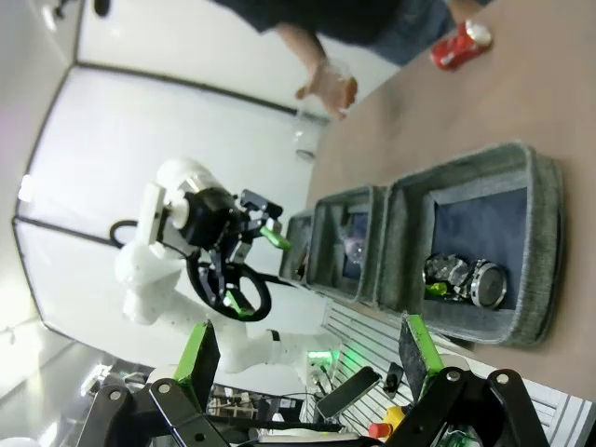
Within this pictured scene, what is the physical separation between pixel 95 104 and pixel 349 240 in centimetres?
153.8

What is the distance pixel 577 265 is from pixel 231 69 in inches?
64.63

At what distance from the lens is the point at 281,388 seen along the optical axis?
163.9cm

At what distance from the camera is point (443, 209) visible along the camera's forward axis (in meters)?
0.519

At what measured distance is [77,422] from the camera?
2.642 m

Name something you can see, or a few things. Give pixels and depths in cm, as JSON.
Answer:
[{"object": "red can", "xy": [458, 45], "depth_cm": 48.3}, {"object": "black can", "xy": [466, 280], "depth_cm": 38.7}]

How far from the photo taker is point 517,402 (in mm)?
76

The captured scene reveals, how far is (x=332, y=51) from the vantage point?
1492 mm

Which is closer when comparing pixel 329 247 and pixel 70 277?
pixel 329 247

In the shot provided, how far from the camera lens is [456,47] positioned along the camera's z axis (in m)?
0.488

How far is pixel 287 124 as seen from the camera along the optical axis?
169.7cm

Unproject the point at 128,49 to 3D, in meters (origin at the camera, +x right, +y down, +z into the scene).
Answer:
(-0.874, -0.931, 1.417)

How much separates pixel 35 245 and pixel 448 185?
1851 millimetres

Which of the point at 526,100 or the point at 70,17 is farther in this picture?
the point at 70,17

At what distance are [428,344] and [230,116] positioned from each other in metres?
1.696

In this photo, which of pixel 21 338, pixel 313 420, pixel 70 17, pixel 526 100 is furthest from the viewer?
pixel 21 338

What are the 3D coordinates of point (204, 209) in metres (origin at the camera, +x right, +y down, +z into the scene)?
(-0.119, -0.026, 0.418)

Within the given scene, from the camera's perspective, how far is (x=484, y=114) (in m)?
0.460
